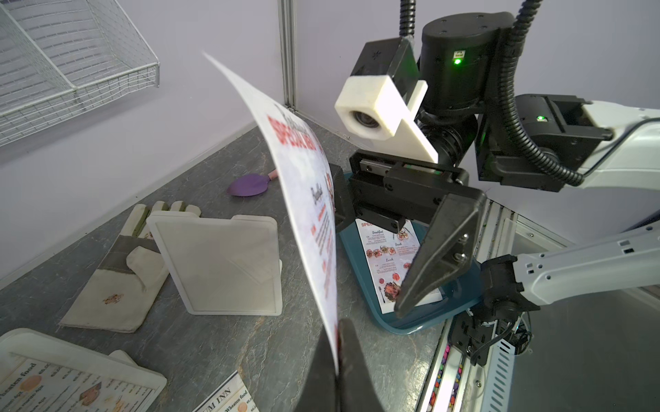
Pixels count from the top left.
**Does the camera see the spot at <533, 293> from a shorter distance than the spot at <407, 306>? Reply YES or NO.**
NO

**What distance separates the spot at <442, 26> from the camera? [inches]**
6.2

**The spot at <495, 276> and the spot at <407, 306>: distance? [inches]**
12.7

